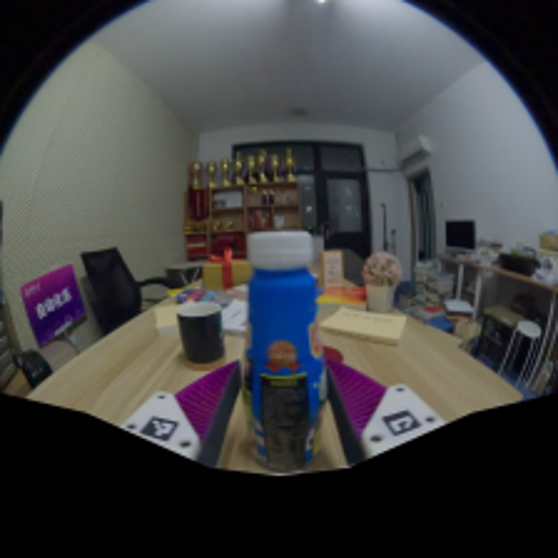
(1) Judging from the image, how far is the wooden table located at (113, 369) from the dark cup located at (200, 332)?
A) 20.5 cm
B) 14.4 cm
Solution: A)
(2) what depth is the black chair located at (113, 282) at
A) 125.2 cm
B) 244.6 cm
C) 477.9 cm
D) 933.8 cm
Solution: A)
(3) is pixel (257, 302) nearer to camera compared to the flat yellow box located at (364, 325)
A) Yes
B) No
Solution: A)
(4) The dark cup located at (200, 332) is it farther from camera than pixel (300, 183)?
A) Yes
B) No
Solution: B)
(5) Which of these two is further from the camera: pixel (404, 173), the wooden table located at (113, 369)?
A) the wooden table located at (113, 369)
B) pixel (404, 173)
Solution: B)
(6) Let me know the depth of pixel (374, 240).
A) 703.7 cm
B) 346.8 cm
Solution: B)
